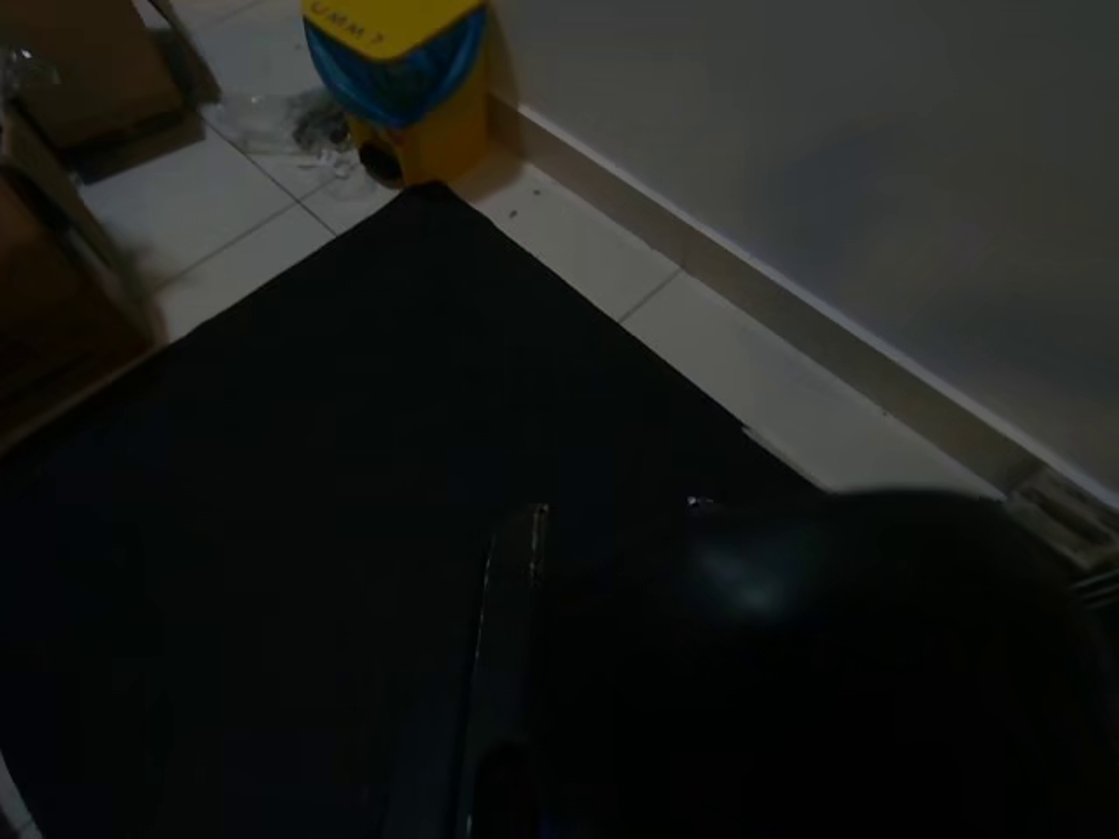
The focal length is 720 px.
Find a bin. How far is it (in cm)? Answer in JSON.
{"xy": [397, 81], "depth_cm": 95.8}
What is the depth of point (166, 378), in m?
0.97
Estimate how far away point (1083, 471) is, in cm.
79.6
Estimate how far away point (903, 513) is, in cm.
10.6
